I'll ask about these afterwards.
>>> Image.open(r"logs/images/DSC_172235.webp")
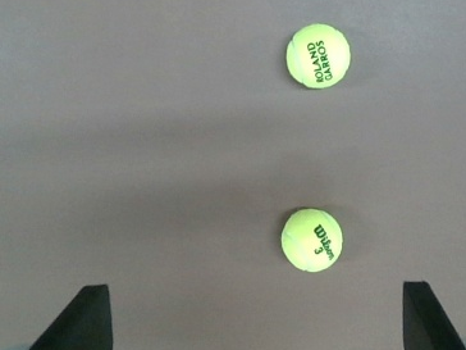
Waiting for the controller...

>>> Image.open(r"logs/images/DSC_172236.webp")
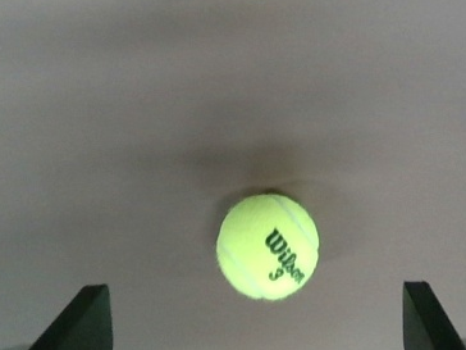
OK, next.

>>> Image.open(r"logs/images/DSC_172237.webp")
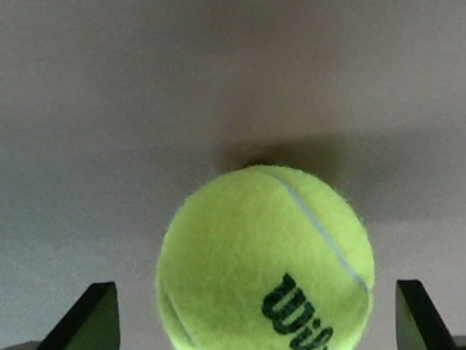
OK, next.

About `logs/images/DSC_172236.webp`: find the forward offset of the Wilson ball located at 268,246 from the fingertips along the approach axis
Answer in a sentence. Counting only the direction the gripper points, the Wilson ball located at 268,246 is ahead of the jaw tips by 13.3 centimeters.
